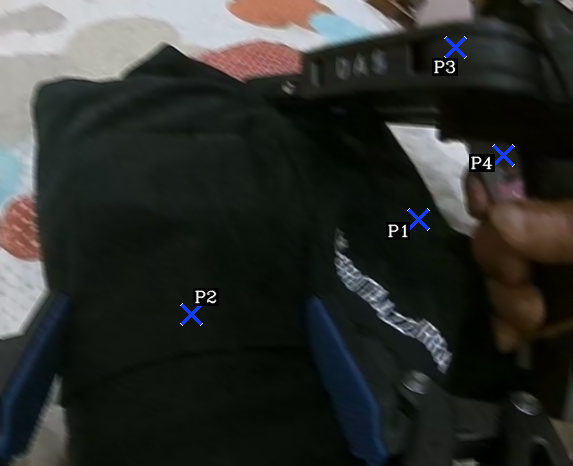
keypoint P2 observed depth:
11 cm
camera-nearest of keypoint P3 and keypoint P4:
keypoint P3
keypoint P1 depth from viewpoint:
17 cm
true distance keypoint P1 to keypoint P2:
11 cm
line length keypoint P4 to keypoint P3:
6 cm
